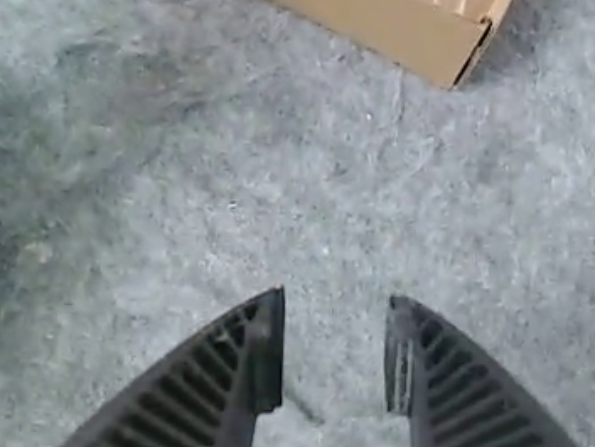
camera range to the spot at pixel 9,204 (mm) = 267
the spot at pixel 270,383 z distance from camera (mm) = 122
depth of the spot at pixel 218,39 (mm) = 285
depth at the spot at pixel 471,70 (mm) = 265
